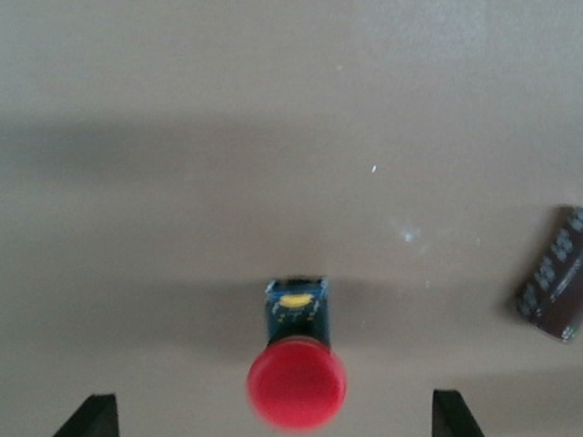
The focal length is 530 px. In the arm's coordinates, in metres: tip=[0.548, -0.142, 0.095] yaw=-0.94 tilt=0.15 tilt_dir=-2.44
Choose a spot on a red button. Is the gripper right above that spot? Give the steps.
Red button: at (295, 382)
Spot straight below the gripper: (285, 310)
Error right in the image ≈ 0.005 m
Error up in the image ≈ -0.017 m
Image right, in the arm's axes = (cos(yaw), sin(yaw)) = (cos(-0.94), sin(-0.94)) = (0.590, -0.808)
Image up, in the arm's axes = (-sin(yaw), cos(yaw)) = (0.808, 0.590)
Move = error right × image right + error up × image up = 0.005 × (0.590, -0.808) + (-0.017) × (0.808, 0.590) = (-0.011, -0.014) m
New position = tip + move = (0.548, -0.142) + (-0.011, -0.014) = (0.537, -0.156) m
Distance to move = √((-0.011)² + (-0.014)²) = 0.018 m
Lined up (within 0.02 m)? 0.018 < 0.02, so yes
